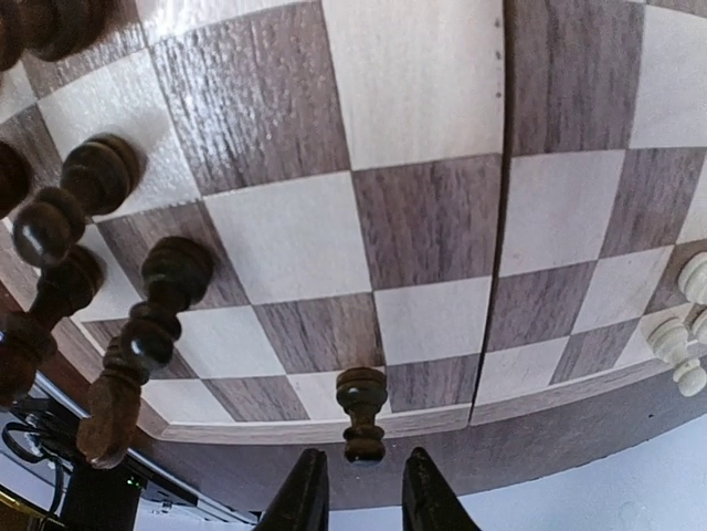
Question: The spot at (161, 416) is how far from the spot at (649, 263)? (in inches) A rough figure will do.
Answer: ~7in

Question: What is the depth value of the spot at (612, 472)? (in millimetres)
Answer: ~287mm

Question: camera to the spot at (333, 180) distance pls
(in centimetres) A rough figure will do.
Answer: ~7cm

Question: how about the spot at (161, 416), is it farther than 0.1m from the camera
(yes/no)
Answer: yes

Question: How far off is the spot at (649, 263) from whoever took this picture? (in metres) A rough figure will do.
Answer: ~0.08m

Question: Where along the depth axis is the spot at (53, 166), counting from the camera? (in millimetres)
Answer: ~60mm

